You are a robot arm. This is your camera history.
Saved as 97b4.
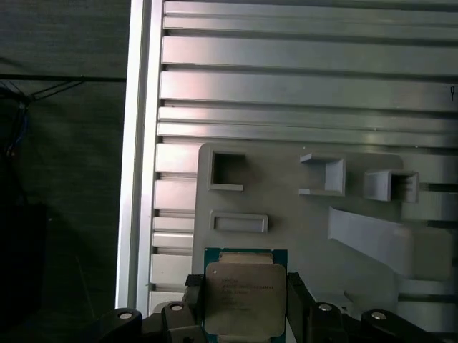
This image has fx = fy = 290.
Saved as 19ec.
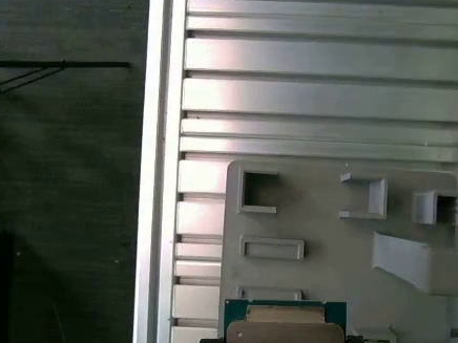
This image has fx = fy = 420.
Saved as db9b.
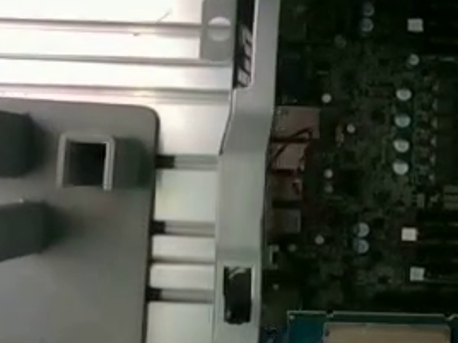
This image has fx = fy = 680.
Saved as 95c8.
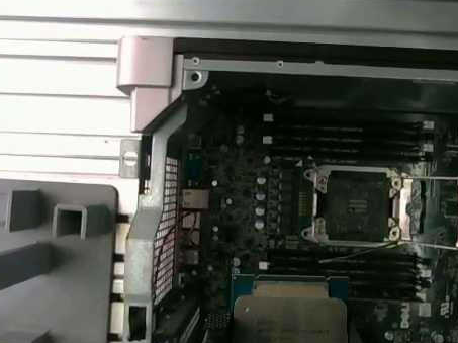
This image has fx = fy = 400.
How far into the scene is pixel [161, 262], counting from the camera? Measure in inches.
About 10.8 in

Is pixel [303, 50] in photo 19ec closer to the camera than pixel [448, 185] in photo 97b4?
No

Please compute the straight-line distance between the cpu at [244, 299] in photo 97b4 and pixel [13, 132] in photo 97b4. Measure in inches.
About 51.8 in

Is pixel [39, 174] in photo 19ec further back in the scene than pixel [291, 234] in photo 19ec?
Yes

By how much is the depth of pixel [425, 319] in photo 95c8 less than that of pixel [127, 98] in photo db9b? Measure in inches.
2.5 in

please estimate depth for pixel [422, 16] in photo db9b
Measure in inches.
About 14.4 in

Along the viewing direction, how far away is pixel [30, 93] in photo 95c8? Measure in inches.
About 16.9 in

